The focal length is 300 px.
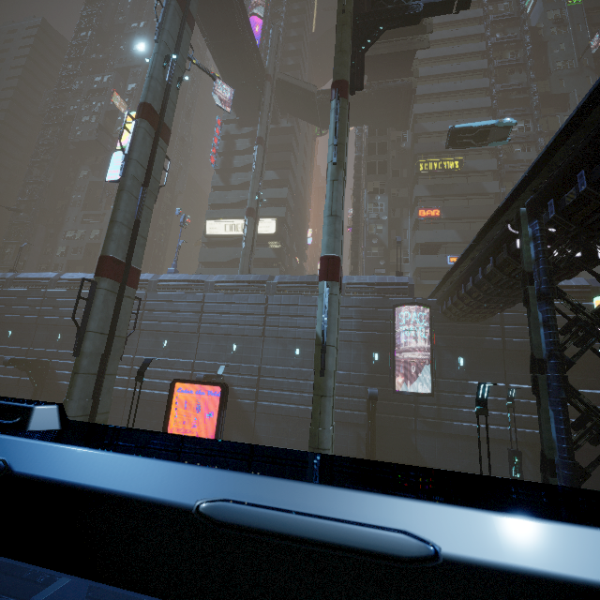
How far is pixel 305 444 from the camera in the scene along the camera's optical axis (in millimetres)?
22516

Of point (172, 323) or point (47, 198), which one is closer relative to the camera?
point (172, 323)

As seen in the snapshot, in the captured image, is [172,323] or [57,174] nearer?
[172,323]

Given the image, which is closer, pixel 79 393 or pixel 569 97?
pixel 79 393

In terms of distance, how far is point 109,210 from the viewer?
168ft

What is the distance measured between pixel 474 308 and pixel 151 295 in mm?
26558

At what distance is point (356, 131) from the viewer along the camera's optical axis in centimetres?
4334

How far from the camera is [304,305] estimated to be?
25125 millimetres

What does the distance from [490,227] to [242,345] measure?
1950 centimetres

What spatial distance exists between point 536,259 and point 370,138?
37.2 meters

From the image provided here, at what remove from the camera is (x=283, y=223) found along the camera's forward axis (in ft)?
138

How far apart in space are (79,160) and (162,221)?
18398 mm

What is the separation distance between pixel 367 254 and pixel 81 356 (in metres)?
30.8

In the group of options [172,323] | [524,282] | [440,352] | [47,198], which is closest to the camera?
[524,282]

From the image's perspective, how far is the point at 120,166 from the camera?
15125 millimetres

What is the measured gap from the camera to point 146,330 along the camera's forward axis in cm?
2750

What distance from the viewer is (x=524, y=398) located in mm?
20516

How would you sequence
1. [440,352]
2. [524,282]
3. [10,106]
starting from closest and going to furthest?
[524,282] < [440,352] < [10,106]

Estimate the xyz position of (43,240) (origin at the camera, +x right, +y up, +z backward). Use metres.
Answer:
(-44.60, 10.36, -52.19)

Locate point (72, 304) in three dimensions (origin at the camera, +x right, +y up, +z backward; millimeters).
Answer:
(-22616, -420, -29844)

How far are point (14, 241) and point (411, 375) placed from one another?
64230mm

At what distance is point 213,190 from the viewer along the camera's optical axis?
49.6 m

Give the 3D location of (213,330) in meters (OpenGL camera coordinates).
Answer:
(-7.55, -2.65, -26.12)
